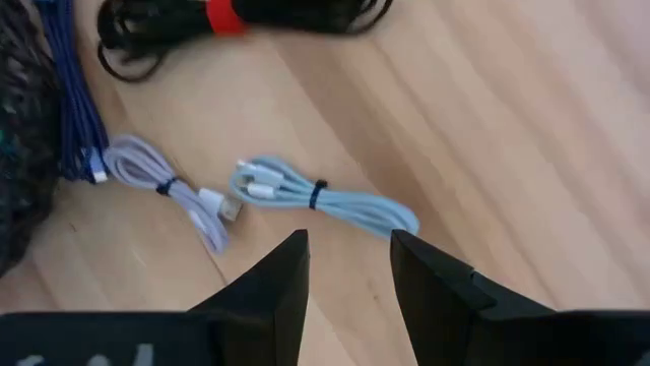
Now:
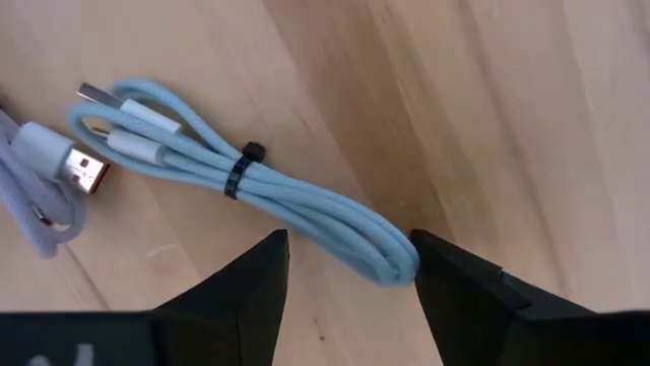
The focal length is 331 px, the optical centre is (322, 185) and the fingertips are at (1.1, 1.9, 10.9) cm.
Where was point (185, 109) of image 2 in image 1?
[285, 166]
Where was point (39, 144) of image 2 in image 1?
[209, 197]
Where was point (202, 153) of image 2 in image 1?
[296, 186]
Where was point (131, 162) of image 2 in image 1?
[257, 200]
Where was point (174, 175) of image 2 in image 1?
[280, 203]
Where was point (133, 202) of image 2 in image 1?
[253, 227]
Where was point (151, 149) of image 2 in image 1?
[271, 188]
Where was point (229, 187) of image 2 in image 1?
[311, 203]
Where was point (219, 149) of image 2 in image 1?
[304, 184]
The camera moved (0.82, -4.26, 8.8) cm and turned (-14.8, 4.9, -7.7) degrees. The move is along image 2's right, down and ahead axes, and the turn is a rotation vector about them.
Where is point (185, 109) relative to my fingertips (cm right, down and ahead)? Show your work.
In image 1: (285, 166)
Lens distortion: small
Without the rotation = (285, 166) rotated by (14.8, -4.9, 7.7) degrees = (262, 69)
Parallax in x = 262 - 185 = 77 px
Pixels from centre = 262 - 322 = -60 px
Depth = (focal length * move right - pixels from centre * move ahead) / parallax = (331 * 0.82 - (-60) * 8.8) / 77 = (271.42 - (-528)) / 77 = 799.42 / 77 = 10.4 cm
Right of the camera = (x - centre x) * depth / focal length = (185 - 322) * 10.4 / 331 = -4.3 cm
Down from the camera = (y - centre y) * depth / focal length = (109 - 185) * 10.4 / 331 = -2.4 cm
Offset = (right, down, depth) - fingertips = (-4.3, -2.4, 10.4) - (1.1, 1.9, 10.9) = (-5.4, -4.3, -0.5) cm
Between the fingers? no
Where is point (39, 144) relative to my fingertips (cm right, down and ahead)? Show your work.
In image 1: (209, 197)
Lens distortion: small
Without the rotation = (209, 197) rotated by (14.8, -4.9, 7.7) degrees = (178, 91)
Parallax in x = 178 - 39 = 139 px
Pixels from centre = 178 - 322 = -144 px
Depth = (focal length * move right - pixels from centre * move ahead) / parallax = (331 * 0.82 - (-144) * 8.8) / 139 = (271.42 - (-1267.2)) / 139 = 1538.62 / 139 = 11.1 cm
Right of the camera = (x - centre x) * depth / focal length = (39 - 322) * 11.1 / 331 = -9.5 cm
Down from the camera = (y - centre y) * depth / focal length = (144 - 185) * 11.1 / 331 = -1.4 cm
Offset = (right, down, depth) - fingertips = (-9.5, -1.4, 11.1) - (1.1, 1.9, 10.9) = (-10.6, -3.3, 0.2) cm
Between the fingers? no
